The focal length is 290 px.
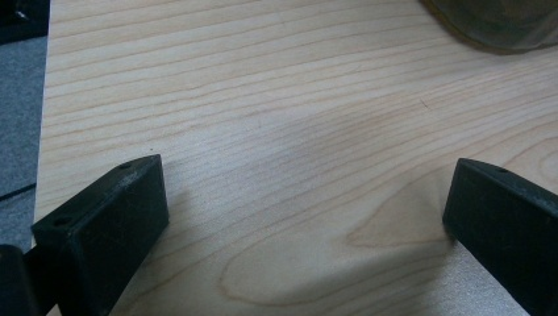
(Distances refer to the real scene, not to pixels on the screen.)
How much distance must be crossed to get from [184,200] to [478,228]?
0.090 metres

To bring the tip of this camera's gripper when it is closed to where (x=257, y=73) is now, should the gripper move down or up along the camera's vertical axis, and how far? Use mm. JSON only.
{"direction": "up", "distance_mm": 45}

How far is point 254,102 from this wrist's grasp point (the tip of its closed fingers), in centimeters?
3.7

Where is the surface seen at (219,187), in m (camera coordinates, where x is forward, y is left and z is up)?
(0.103, 0.022, -0.011)

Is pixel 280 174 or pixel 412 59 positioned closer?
pixel 280 174

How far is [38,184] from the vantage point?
0.103 meters

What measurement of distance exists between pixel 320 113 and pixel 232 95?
0.038m

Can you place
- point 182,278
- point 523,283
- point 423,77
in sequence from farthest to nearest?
point 423,77
point 182,278
point 523,283

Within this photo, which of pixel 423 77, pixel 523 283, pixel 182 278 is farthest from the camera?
pixel 423 77

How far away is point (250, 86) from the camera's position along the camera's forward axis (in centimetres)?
12.2

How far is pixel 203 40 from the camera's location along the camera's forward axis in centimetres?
13.3

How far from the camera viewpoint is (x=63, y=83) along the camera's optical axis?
0.400 ft

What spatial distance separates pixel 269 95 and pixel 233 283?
73mm

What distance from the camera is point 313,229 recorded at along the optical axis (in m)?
0.097

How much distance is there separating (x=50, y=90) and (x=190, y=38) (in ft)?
0.207

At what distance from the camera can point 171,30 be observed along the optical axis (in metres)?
0.135

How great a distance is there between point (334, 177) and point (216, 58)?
2.93 inches

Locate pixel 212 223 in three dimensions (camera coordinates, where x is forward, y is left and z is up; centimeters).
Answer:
(9.8, 2.3, -2.2)

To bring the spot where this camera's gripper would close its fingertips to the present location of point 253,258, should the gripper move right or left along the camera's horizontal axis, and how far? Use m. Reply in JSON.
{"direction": "left", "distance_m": 0.018}

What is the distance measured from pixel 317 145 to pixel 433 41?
0.262 feet

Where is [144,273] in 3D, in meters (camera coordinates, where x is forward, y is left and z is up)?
(0.091, 0.043, -0.037)

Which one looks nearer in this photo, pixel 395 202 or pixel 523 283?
pixel 523 283

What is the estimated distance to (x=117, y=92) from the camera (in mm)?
120

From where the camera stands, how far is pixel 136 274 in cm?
9.1

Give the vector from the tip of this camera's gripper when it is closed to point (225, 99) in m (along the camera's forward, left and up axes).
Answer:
(0.005, 0.032, 0.032)

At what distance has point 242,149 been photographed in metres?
0.110

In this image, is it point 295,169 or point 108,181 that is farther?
point 295,169
